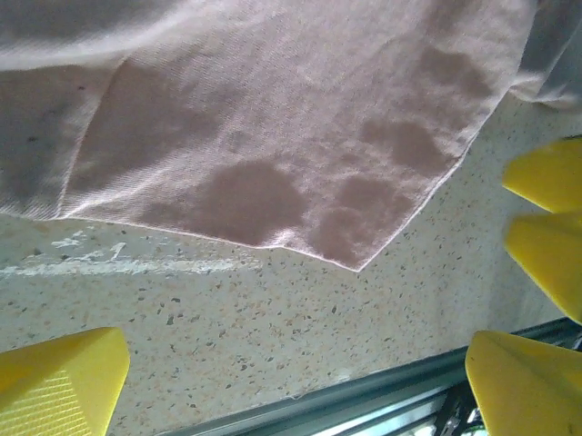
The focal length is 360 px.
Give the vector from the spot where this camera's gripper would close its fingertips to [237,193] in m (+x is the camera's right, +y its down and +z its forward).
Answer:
(-0.024, -0.044, 0.058)

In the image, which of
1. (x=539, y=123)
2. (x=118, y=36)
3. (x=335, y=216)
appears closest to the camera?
(x=118, y=36)

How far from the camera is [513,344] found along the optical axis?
7.9 centimetres

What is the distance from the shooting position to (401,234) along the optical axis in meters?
0.22

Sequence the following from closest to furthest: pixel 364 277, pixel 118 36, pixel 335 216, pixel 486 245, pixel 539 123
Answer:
pixel 118 36
pixel 335 216
pixel 364 277
pixel 539 123
pixel 486 245

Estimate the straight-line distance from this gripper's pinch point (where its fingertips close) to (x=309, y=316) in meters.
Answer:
0.12

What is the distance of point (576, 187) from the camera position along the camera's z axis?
0.591 feet

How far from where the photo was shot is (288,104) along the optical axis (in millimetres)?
148

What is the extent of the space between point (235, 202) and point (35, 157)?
7.1 cm

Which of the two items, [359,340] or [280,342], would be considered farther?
[359,340]

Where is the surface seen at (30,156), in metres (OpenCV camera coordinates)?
(-0.080, -0.019, 0.108)

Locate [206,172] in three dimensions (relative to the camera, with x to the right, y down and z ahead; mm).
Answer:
(-33, -18, 140)

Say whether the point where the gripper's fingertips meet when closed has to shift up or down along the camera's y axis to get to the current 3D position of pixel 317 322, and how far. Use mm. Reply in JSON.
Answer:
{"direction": "down", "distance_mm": 28}

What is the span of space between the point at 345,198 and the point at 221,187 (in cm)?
6.9

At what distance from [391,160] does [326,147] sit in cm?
4.0

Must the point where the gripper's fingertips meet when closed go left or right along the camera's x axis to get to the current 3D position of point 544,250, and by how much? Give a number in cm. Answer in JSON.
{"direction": "right", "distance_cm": 9.3}

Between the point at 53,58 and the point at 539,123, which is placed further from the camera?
the point at 539,123

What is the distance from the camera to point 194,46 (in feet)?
0.40

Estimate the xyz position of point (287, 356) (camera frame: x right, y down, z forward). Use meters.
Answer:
(-0.002, 0.082, 0.208)

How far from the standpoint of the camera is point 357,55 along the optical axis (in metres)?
0.15

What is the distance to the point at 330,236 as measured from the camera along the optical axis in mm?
183

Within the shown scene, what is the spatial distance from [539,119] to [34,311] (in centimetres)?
32.9

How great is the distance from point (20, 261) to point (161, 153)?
0.192 feet

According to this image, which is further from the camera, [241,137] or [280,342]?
[280,342]

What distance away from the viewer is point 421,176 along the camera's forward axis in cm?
19.2

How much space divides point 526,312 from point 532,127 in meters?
0.25

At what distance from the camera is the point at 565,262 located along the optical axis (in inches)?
4.85
